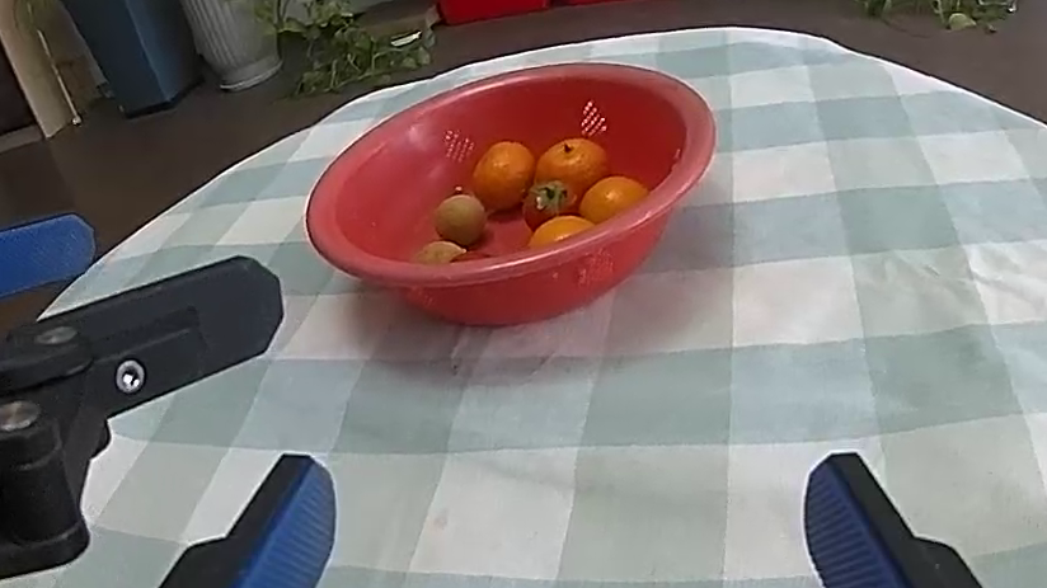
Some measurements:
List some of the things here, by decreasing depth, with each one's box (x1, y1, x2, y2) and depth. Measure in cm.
- orange fruit: [471, 142, 536, 212]; 41.2 cm
- orange fruit: [534, 137, 609, 196]; 40.1 cm
- red plastic basin: [306, 63, 715, 325]; 39.5 cm
- orange fruit: [578, 175, 648, 224]; 36.0 cm

